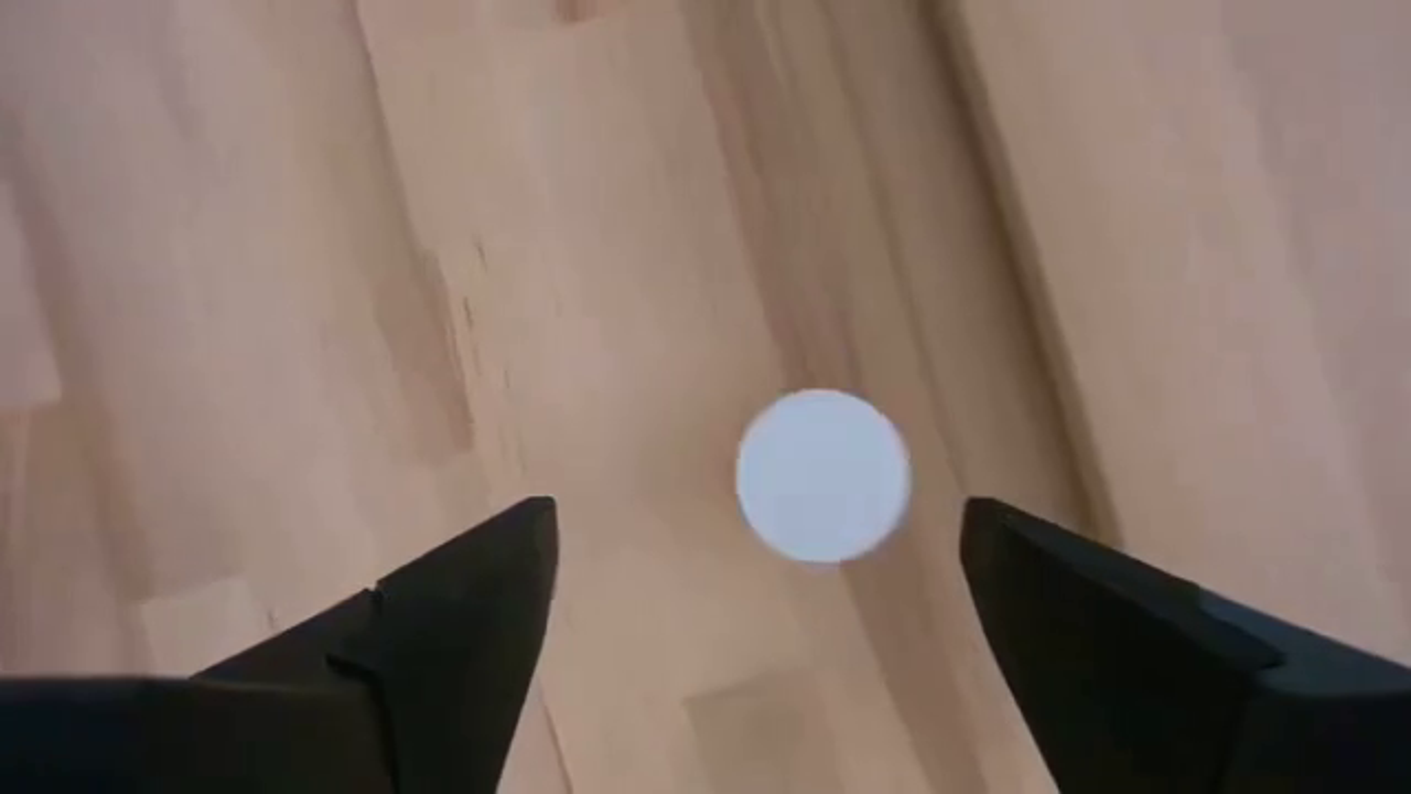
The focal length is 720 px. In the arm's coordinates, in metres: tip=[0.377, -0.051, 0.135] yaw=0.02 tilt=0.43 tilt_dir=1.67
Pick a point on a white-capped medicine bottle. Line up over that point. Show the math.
White-capped medicine bottle: at (823, 477)
Where the gripper would land: (751, 494)
Offset right in the picture: about 0.018 m
Offset up in the picture: about 0.005 m
Picture right, in the arm's axes = (cos(yaw), sin(yaw)) = (cos(0.02), sin(0.02)) = (1.000, 0.020)
Picture up, in the arm's axes = (-sin(yaw), cos(yaw)) = (-0.020, 1.000)
Move = offset right * picture right + offset up * picture up = 0.018 * (1.000, 0.020) + 0.005 * (-0.020, 1.000) = (0.018, 0.005) m
New position = tip + move = (0.377, -0.051) + (0.018, 0.005) = (0.395, -0.046) m
Length of the move = sqrt(0.018^2 + 0.005^2) = 0.019 m
Already lined up (within 0.02 m)? 0.019 < 0.02, so yes
